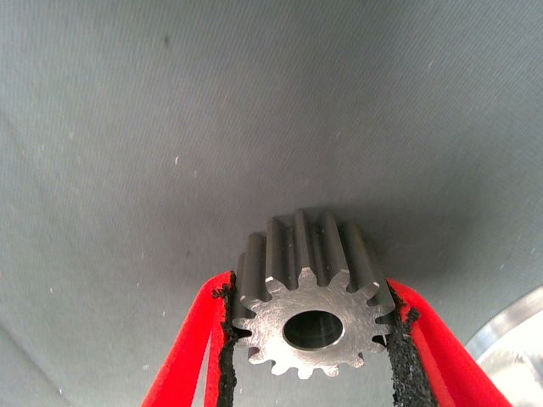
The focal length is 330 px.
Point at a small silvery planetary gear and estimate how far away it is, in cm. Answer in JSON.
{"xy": [314, 303], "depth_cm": 7.7}
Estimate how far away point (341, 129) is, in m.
0.08
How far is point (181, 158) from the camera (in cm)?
8.3
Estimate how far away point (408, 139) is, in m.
0.08
